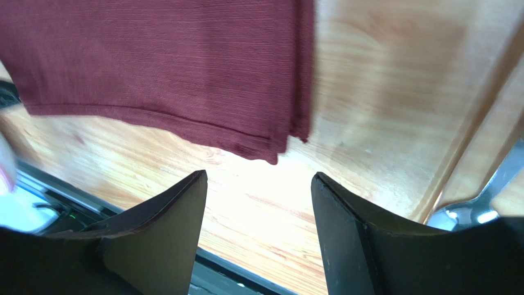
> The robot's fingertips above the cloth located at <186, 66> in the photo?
No.
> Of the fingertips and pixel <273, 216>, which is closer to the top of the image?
The fingertips.
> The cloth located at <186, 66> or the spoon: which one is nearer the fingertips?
The cloth.
